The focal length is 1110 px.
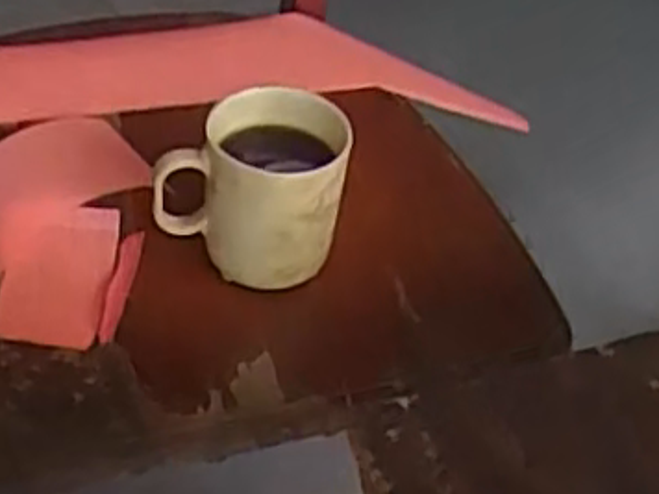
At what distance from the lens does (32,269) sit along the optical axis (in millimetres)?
720

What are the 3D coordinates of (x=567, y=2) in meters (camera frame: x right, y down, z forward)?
(0.243, -0.250, 1.186)

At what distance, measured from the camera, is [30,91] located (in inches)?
34.98

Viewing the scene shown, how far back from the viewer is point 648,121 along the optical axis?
1.392 metres

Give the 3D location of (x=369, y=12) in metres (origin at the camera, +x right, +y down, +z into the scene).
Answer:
(0.035, -0.212, 1.031)

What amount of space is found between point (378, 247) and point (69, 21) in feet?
1.134

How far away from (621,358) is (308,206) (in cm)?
22.9

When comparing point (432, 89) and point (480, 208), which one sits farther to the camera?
point (432, 89)

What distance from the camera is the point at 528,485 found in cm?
41.0

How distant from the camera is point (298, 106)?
0.683m

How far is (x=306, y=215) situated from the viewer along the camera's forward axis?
640 millimetres

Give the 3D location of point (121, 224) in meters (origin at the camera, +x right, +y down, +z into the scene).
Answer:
(-0.134, -0.014, 0.708)

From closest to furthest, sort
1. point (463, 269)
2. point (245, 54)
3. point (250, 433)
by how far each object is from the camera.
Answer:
point (250, 433), point (463, 269), point (245, 54)

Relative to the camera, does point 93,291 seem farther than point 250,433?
Yes

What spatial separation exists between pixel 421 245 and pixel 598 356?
12.28 inches

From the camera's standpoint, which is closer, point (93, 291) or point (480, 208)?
point (93, 291)

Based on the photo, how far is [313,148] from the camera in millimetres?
687

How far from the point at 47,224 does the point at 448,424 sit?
0.377 meters

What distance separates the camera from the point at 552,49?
1.240 m

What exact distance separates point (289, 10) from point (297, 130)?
28.3cm

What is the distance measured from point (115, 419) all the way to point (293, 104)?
21.9 centimetres

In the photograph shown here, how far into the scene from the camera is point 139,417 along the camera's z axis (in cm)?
61.5

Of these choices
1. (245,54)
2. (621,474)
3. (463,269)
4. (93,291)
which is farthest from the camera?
(245,54)
